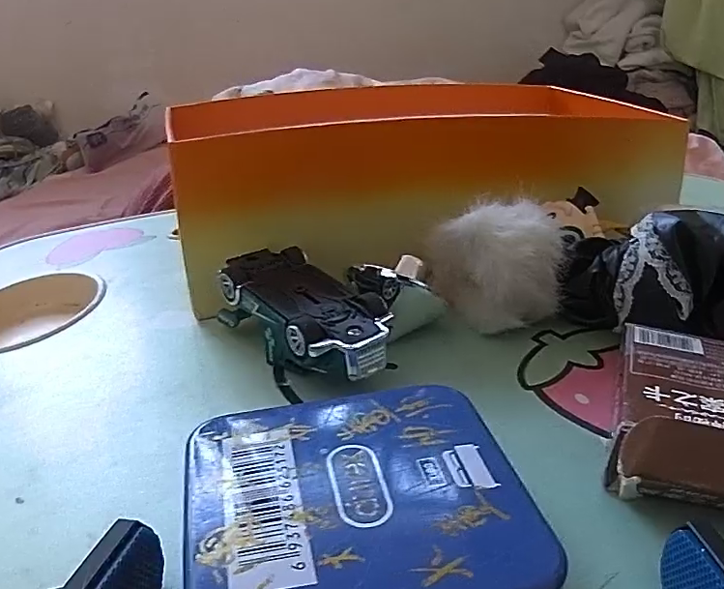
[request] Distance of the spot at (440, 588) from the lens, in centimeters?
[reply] 8.4cm from the camera.
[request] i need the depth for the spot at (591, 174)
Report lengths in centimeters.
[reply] Maybe 24.4cm.
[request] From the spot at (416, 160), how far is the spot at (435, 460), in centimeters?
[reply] Looks like 13.5cm.
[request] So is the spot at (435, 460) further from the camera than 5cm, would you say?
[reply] Yes
